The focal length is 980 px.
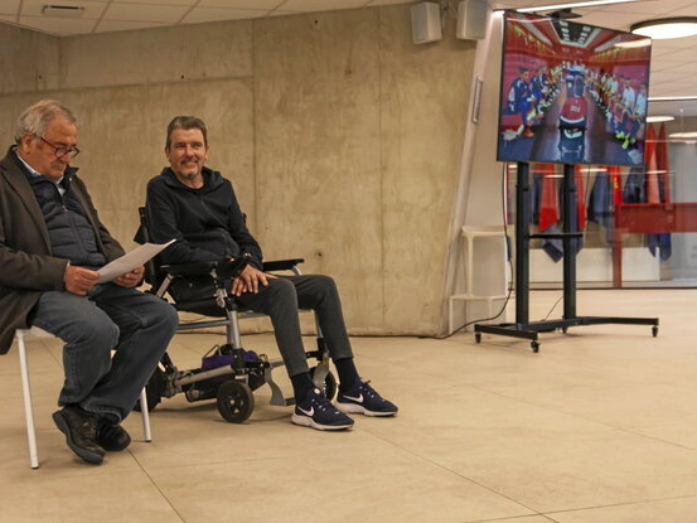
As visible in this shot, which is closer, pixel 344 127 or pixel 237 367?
pixel 237 367

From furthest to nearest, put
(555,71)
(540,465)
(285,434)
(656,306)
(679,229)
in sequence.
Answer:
(679,229) → (656,306) → (555,71) → (285,434) → (540,465)

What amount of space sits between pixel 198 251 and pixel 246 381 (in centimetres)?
54

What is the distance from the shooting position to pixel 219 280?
3.59m

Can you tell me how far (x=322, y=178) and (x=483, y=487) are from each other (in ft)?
15.4

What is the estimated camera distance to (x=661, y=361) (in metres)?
5.37

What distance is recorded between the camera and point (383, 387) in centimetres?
450

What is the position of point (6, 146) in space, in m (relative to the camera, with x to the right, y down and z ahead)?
(-2.75, -0.92, 7.78)

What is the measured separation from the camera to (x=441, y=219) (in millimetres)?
6936

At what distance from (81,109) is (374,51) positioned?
234 cm

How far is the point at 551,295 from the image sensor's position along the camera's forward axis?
11.6m

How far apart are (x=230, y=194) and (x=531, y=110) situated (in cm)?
277

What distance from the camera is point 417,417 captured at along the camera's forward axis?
12.1 ft

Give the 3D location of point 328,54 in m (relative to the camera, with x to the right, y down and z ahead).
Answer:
(-0.15, -1.50, 7.10)

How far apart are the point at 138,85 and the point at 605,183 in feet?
23.3

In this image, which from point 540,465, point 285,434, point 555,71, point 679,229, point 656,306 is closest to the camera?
point 540,465

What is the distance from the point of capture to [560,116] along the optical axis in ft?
20.7

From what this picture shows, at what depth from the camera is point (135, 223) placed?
7.51 metres

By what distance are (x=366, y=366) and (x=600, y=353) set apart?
141 cm

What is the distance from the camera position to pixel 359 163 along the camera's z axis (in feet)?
23.2

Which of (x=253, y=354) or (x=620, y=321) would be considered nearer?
(x=253, y=354)

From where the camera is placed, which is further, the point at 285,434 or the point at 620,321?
the point at 620,321

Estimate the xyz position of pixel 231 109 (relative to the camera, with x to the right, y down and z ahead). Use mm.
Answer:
(-877, -1140, 7298)
